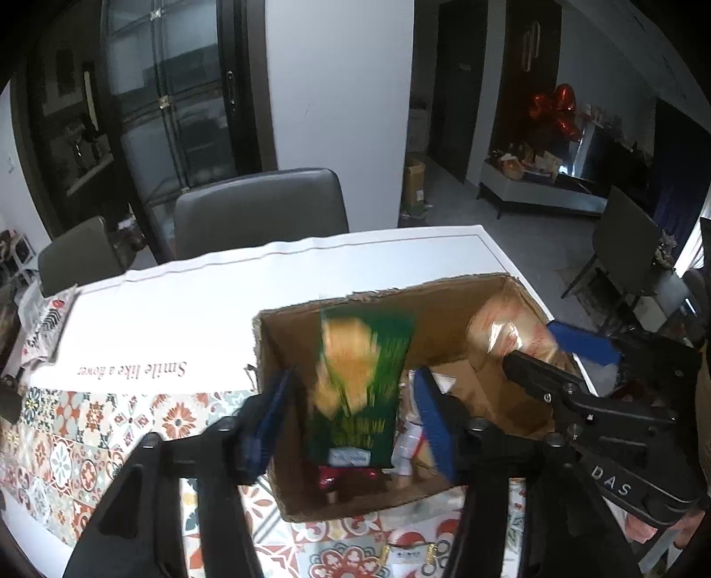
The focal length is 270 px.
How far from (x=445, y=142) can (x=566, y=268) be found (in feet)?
6.260

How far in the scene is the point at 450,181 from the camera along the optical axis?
2487 mm

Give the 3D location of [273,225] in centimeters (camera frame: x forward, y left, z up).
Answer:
(52.4, 16.1, 15.7)

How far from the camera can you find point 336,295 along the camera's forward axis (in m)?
0.422

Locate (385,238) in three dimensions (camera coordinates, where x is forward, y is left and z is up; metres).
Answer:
(0.523, -0.064, 0.126)

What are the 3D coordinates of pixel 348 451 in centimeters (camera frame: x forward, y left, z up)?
(11.0, 0.2, -6.7)

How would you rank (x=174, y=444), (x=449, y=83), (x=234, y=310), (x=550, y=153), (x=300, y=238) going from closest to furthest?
1. (x=174, y=444)
2. (x=234, y=310)
3. (x=300, y=238)
4. (x=550, y=153)
5. (x=449, y=83)

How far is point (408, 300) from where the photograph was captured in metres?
0.220

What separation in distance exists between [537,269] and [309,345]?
1.933 m

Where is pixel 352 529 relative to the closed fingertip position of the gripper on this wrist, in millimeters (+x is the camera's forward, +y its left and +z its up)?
(76, -1, -195)

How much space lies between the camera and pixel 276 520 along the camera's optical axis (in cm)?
20.9

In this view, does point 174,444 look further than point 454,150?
No

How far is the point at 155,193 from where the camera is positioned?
109.4cm

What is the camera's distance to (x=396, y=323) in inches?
4.95

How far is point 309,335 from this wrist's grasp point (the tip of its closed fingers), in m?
0.100

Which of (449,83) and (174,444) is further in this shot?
(449,83)

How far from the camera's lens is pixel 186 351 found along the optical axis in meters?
0.345

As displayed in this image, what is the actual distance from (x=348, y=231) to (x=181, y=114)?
3.566 feet

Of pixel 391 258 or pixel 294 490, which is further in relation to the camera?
pixel 391 258

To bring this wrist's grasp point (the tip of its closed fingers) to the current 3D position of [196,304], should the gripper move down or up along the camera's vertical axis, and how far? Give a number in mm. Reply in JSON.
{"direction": "up", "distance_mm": 32}

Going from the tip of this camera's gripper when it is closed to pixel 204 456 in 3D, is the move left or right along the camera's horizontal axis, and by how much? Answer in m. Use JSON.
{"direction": "left", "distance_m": 0.040}

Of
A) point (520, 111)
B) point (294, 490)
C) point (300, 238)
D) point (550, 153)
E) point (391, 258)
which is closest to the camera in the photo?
point (294, 490)

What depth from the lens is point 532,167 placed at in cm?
174.5

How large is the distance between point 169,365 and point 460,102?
3.044 m

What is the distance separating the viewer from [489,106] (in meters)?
1.682

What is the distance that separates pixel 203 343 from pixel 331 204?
0.358 meters

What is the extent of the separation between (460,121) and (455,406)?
300.3 centimetres
